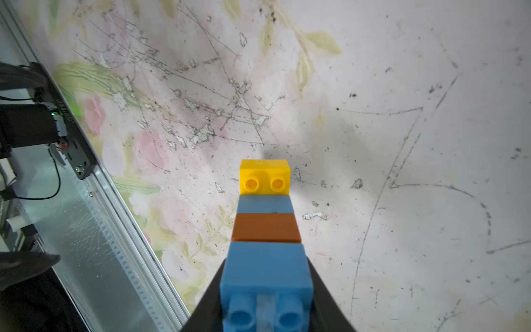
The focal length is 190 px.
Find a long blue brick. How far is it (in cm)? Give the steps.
Location: (251, 203)
Edge pixels: (238, 204), (291, 204)
Apparent span = 291 - 238 = 53 px
True span ≈ 3.1 cm
Depth = focal length × true span / apparent span = 190 × 3.1 / 53 = 11.1 cm
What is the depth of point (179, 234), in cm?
27.7
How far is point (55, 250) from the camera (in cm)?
54.1
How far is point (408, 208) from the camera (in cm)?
14.3
